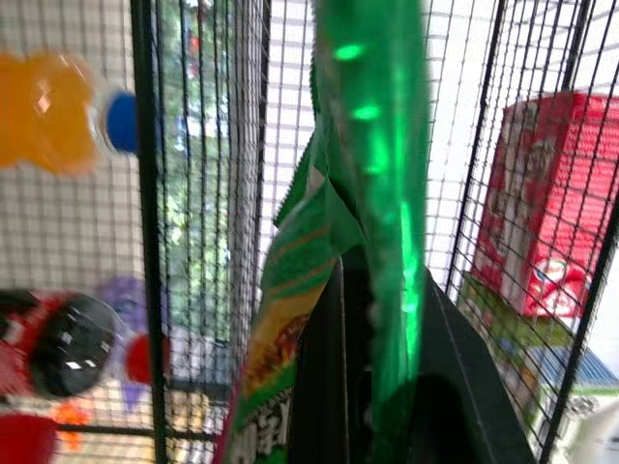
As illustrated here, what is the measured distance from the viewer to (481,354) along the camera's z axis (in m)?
0.07

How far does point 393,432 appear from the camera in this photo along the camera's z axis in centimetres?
6.4

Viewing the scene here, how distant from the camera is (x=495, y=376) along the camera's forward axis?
63mm

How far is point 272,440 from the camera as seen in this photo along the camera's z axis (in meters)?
0.09

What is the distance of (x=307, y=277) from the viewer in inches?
4.76

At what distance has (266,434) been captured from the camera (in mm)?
90

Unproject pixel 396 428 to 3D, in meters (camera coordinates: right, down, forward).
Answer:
(0.015, 0.033, 0.064)

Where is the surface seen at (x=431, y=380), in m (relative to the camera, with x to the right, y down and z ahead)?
(0.021, 0.024, 0.062)

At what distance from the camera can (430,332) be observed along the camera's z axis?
0.223 ft

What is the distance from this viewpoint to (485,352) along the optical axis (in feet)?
0.22

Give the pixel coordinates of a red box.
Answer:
(551, 203)
